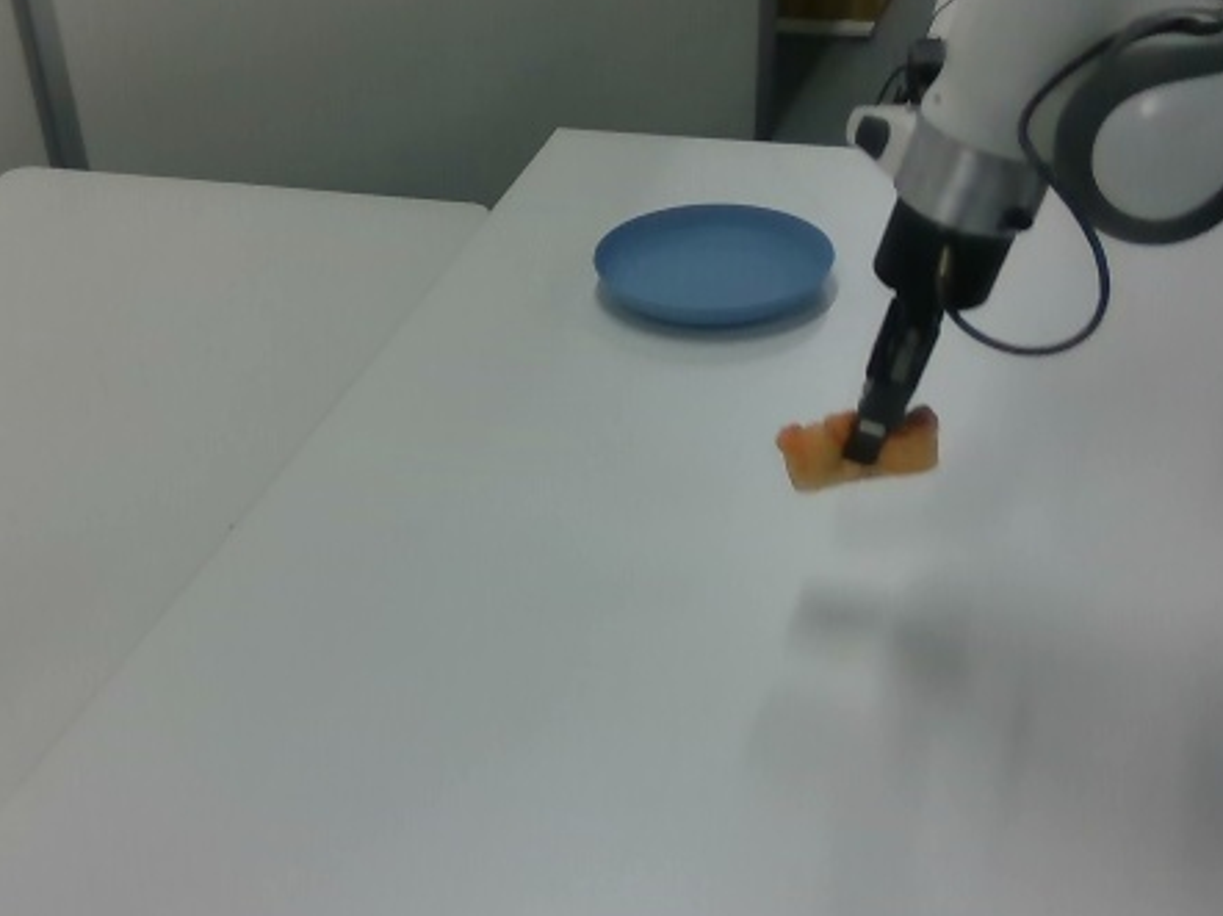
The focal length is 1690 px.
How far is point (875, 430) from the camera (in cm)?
110.9
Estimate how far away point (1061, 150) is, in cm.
88.7
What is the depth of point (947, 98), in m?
0.971
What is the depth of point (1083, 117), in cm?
86.7
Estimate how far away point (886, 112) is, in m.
1.037
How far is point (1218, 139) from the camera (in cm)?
83.5
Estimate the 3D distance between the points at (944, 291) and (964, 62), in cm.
13.8
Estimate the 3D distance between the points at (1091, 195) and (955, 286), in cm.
14.9
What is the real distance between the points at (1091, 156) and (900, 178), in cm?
16.2
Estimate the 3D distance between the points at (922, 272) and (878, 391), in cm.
7.8
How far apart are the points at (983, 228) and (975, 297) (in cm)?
5.4
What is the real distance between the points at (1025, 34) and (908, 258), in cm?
14.9
